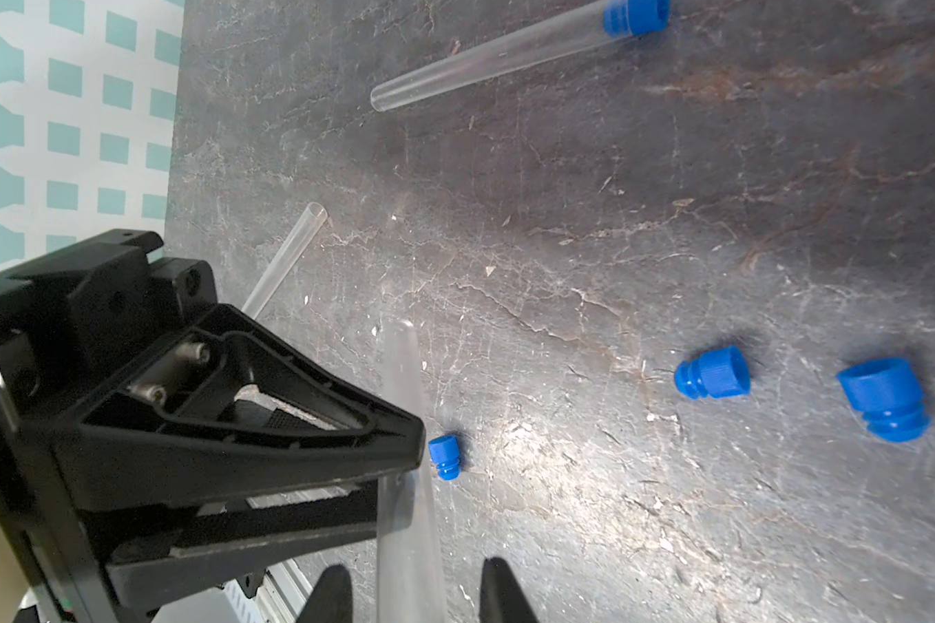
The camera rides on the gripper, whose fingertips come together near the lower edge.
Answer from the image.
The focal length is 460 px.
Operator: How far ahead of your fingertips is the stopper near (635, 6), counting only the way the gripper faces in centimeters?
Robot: 14.5 cm
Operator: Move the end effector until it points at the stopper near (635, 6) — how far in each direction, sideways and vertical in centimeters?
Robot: right: 8.3 cm and up: 11.4 cm
